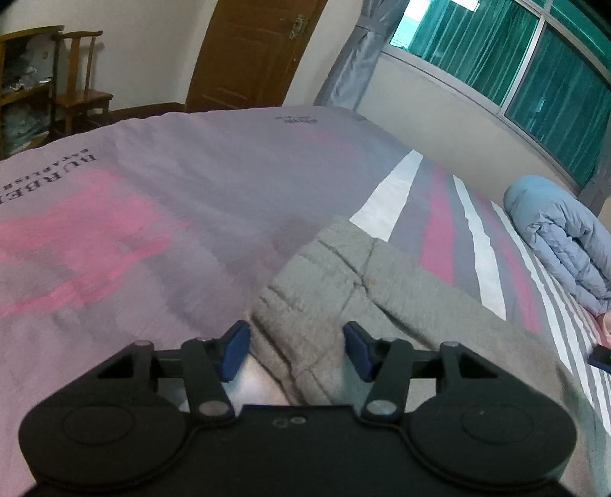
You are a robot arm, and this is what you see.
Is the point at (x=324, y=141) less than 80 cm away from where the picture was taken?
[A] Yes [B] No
A
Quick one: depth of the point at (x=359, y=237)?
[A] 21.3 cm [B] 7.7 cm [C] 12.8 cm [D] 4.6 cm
A
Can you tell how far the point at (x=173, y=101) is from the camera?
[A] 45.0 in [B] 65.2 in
B
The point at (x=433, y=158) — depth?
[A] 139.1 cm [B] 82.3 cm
A
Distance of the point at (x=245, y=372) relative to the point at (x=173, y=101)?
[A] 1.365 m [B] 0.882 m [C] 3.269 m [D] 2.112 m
D
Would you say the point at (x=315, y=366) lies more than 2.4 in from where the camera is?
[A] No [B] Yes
B
